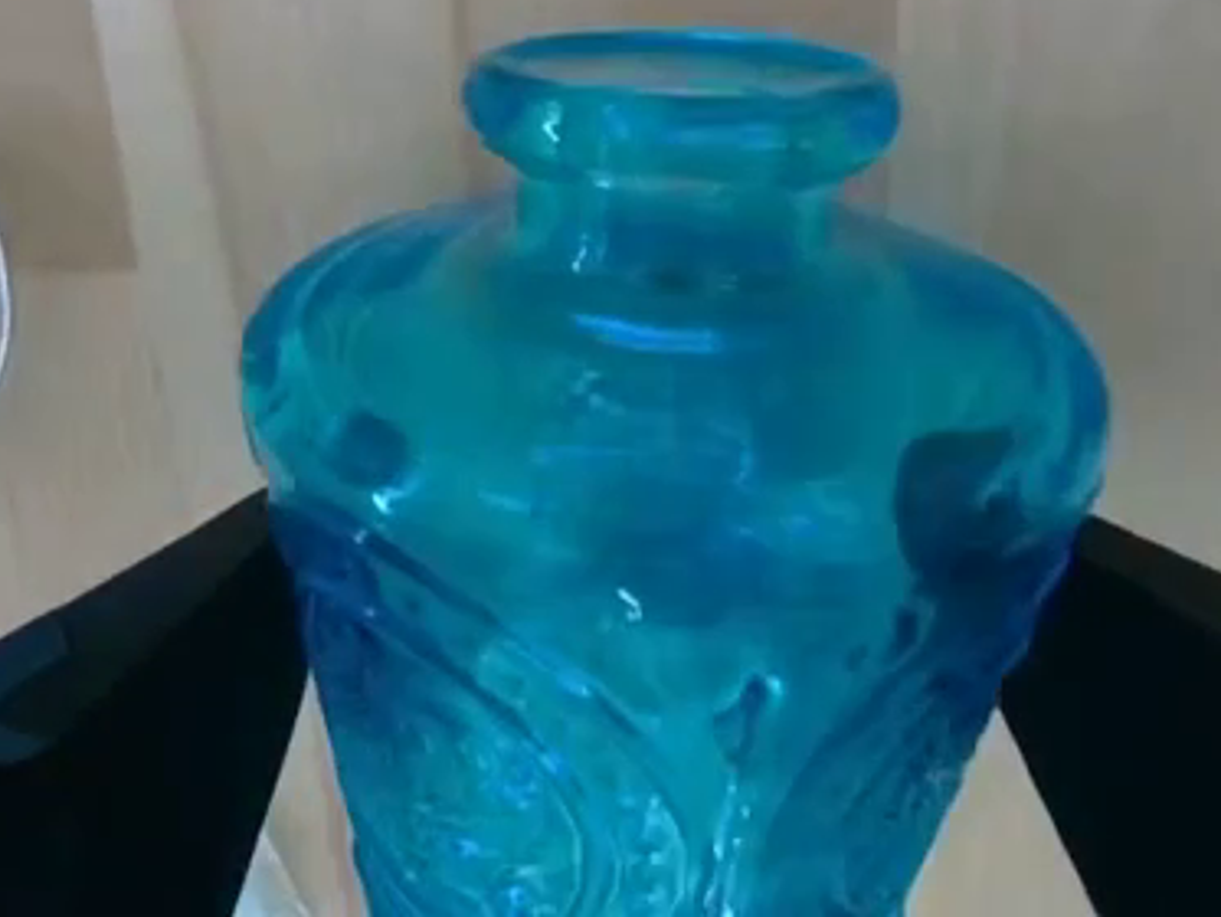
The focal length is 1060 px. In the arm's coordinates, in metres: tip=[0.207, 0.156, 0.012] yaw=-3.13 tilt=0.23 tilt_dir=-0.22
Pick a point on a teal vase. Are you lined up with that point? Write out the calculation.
Teal vase: pixel (679, 558)
Where the gripper would land: (637, 523)
Error right in the picture ≈ 0.007 m
Error up in the picture ≈ 0.016 m, ignoring height (the point only appears below the landing spot because of the viewpoint)
Picture right, in the arm's axes = (cos(yaw), sin(yaw)) = (cos(-3.13), sin(-3.13)) = (-1.000, -0.012)
Picture up, in the arm's axes = (-sin(yaw), cos(yaw)) = (0.012, -1.000)
Move = error right * picture right + error up * picture up = 0.007 * (-1.000, -0.012) + 0.016 * (0.012, -1.000) = (-0.007, -0.016) m
New position = tip + move = (0.207, 0.156) + (-0.007, -0.016) = (0.200, 0.140) m
Distance to move = sqrt((-0.007)^2 + (-0.016)^2) = 0.017 m
Lined up (within 0.02 m)? 0.017 < 0.02, so yes
